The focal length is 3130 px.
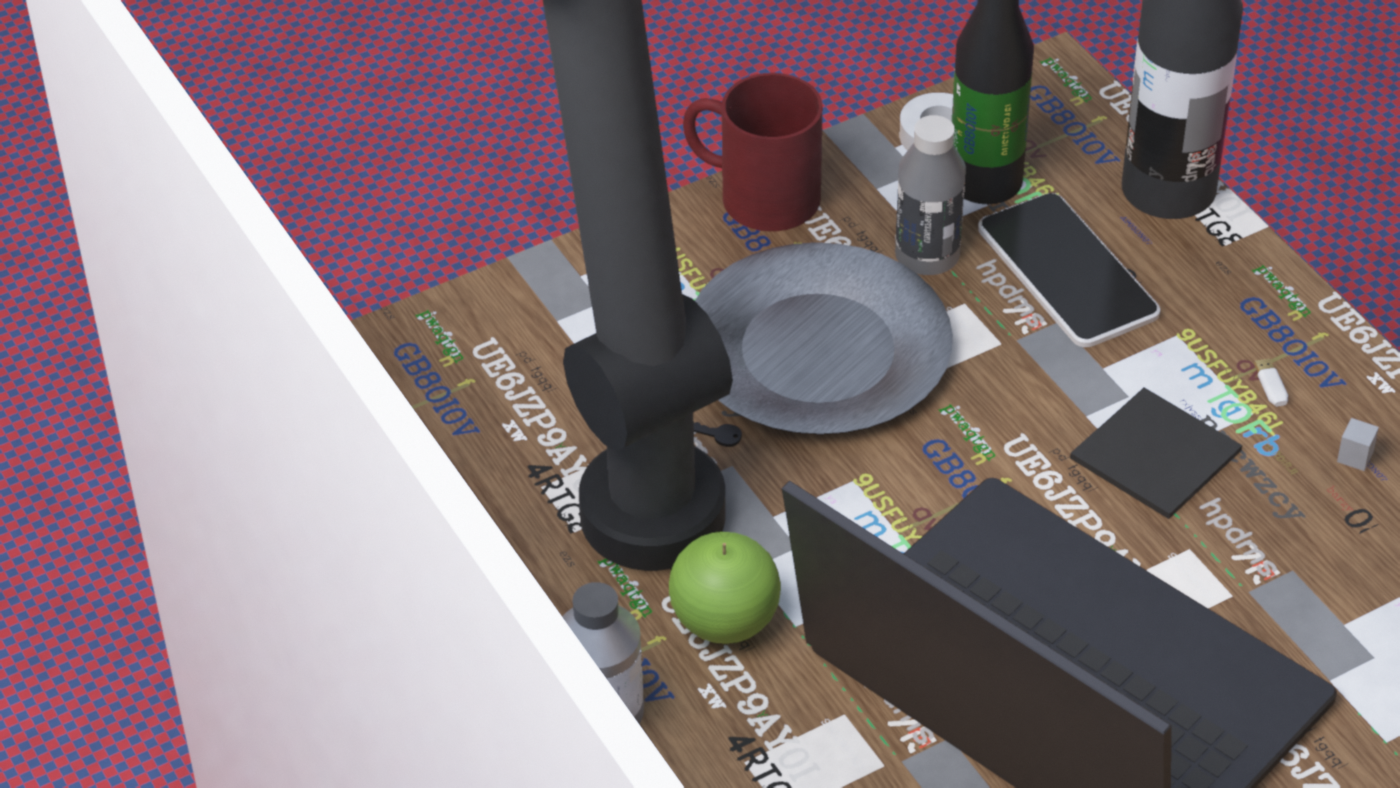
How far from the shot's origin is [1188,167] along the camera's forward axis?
243.4 centimetres

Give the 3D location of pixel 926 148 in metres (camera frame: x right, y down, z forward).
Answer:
(0.170, -0.185, 2.354)

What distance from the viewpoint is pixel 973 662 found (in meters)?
2.002

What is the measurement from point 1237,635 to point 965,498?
0.222m

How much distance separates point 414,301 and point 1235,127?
170.8cm

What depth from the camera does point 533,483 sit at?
2.289 metres

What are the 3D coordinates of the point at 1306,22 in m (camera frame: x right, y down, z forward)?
(0.775, -0.475, 3.998)

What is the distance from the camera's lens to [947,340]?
2.361 meters

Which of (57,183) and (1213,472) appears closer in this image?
(1213,472)

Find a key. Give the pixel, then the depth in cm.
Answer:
(721, 433), 231.6 cm

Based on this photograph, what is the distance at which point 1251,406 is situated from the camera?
7.653ft

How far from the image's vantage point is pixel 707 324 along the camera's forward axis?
2132 mm

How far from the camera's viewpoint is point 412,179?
3.816 m

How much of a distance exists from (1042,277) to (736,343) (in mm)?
246

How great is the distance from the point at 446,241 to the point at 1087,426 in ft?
5.087

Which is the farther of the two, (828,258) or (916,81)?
(916,81)

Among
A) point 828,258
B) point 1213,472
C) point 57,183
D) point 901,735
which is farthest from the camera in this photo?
point 57,183

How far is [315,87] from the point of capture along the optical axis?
12.915 ft

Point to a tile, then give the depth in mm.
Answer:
[1156,452], 2293 mm
